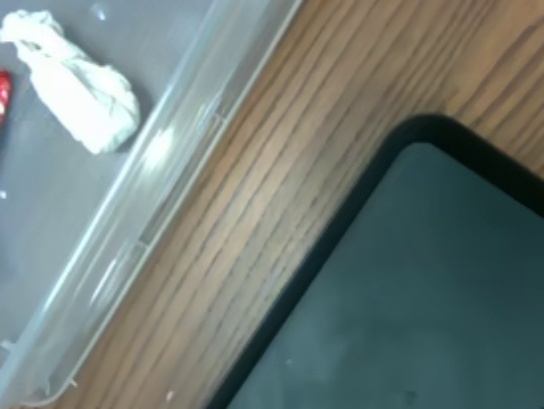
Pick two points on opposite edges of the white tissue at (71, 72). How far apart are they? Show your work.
True size ≈ 3.2 cm
Opposite edges: (44, 100), (88, 56)
Apparent size = √((88 - 44)² + (100 - 56)²) = 62 px
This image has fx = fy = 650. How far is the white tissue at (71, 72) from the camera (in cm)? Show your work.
Depth = focal length · true size / apparent size = 650 · 3.2 / 62 = 33.5 cm
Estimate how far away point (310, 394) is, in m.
0.371
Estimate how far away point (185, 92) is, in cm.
30.1
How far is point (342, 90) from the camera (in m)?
0.360
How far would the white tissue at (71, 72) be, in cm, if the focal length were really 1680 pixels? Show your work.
Depth = focal length · true size / apparent size = 1680 · 3.2 / 62 = 86.7 cm
